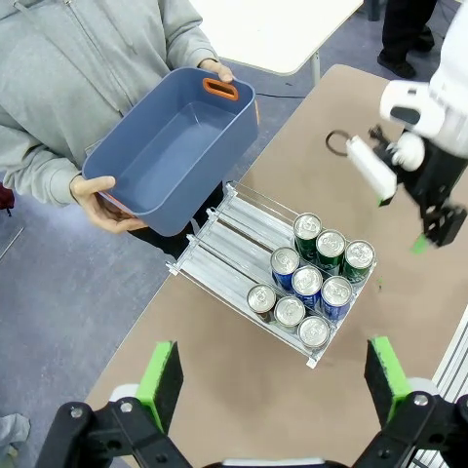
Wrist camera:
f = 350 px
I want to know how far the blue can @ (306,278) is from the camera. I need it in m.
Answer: About 0.578 meters from the camera.
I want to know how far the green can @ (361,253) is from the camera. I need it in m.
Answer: About 0.583 meters from the camera.
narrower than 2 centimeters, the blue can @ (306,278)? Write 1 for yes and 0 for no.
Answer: 0
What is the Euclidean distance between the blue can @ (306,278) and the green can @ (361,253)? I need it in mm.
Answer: I get 103 millimeters.
